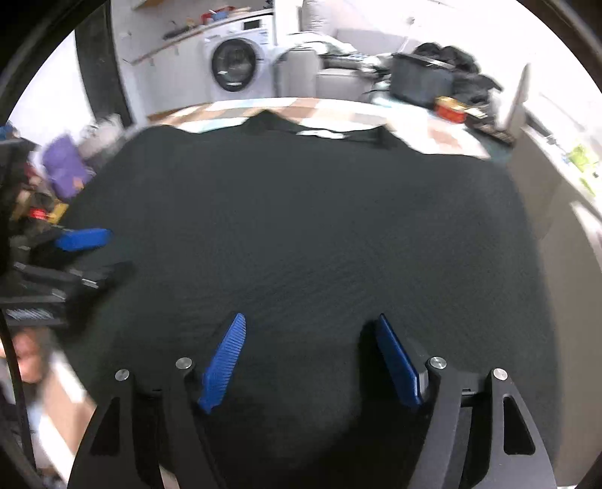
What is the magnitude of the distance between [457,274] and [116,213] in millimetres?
316

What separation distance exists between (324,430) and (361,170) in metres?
0.20

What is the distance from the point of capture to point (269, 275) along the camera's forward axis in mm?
135

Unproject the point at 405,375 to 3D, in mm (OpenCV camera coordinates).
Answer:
(34, 42, 71)

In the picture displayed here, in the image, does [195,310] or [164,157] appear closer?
[195,310]

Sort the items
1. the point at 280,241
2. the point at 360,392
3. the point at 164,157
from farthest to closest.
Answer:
the point at 164,157 > the point at 280,241 > the point at 360,392

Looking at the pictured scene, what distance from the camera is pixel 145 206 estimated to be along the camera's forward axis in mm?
182

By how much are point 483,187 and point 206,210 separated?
0.25 metres

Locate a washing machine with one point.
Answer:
(237,64)

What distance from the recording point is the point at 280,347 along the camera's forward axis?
0.11 metres

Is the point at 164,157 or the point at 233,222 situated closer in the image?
the point at 233,222

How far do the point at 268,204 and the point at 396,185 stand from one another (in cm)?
10.8

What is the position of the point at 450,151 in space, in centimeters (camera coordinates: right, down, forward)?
(20.9, -16.2, 27.1)

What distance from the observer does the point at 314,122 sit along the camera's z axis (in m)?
0.31

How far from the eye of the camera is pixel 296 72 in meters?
1.12

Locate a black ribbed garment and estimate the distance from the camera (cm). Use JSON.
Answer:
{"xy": [301, 211], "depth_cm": 16.7}

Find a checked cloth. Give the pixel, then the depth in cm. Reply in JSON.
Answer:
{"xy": [444, 135], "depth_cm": 30.6}

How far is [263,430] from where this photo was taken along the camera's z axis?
86 mm

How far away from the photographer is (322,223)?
0.16 meters

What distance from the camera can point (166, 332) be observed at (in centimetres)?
11.2
